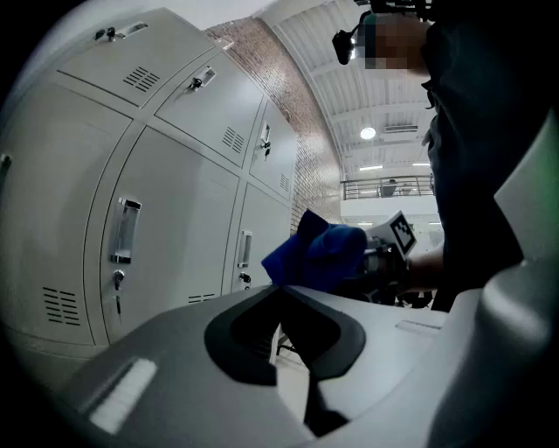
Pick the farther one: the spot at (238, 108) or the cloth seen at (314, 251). It's the spot at (238, 108).
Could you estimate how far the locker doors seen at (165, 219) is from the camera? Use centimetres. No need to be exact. Its depth is about 21 centimetres.
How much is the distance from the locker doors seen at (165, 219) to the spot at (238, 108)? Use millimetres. That's roughly 406 millimetres.
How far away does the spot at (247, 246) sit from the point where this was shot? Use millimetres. About 386 millimetres from the camera.
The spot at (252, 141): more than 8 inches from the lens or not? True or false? True.
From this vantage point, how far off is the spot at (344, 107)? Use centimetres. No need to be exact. Approximately 308 centimetres.
